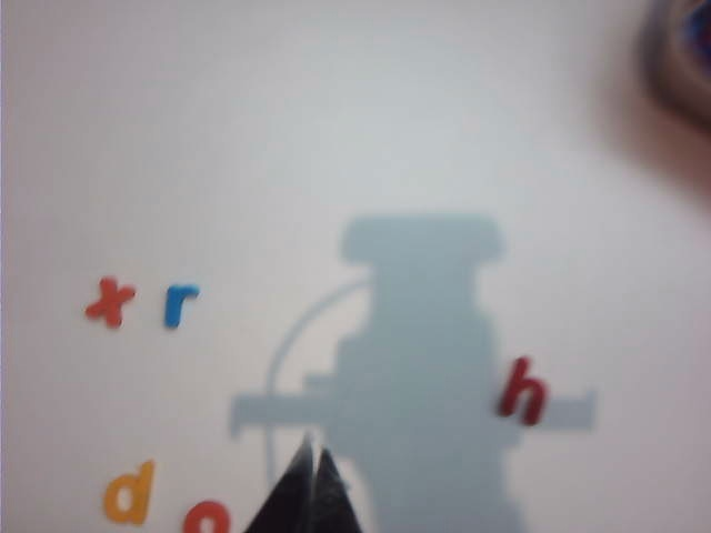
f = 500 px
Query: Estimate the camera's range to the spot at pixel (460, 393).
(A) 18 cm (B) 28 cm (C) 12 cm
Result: B
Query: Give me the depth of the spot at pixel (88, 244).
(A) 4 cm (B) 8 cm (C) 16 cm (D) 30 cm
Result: D
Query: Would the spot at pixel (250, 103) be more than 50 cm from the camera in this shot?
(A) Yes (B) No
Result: B
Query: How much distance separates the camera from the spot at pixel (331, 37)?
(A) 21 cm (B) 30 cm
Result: B
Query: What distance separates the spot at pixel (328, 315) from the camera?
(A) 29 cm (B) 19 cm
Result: A
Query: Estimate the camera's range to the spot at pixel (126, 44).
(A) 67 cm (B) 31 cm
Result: B
